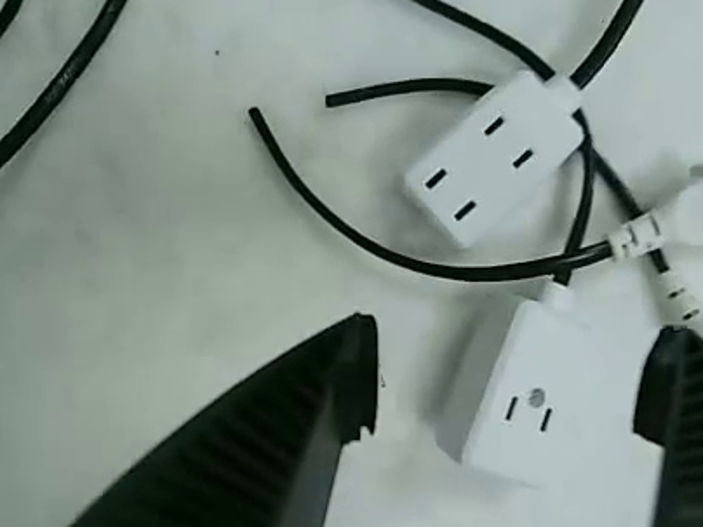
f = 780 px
Estimate how far from the lens the spot at pixel <65, 508> is.
A) 25.3 centimetres B) 17.0 centimetres C) 37.7 centimetres

A

Work out how far the spot at pixel <486, 87> is from the spot at pixel <467, 39>.

1.8 centimetres.

Straight-line distance, the spot at pixel <616, 167> to the spot at pixel <65, 508>?
A) 19.8 centimetres B) 63.9 centimetres C) 114.6 centimetres D) 35.6 centimetres

A

Find the depth of the spot at pixel <467, 39>.
A) 6.4 centimetres B) 12.4 centimetres C) 3.3 centimetres D) 24.0 centimetres

D

Give me the range from the camera to the spot at pixel <616, 167>.
A) 23.2 centimetres B) 46.5 centimetres

A

If I'm looking through this camera, how far away is the spot at pixel <686, 235>?
A) 10.3 centimetres B) 42.7 centimetres C) 20.9 centimetres D) 87.1 centimetres

C

Does the gap between the lens and the spot at pixel <479, 223> exceed 10 centimetres?
A) Yes B) No

A

Compute the depth of the spot at pixel <486, 87> in camera coordinates.
A) 9.7 centimetres B) 15.0 centimetres C) 36.3 centimetres D) 23.4 centimetres

D

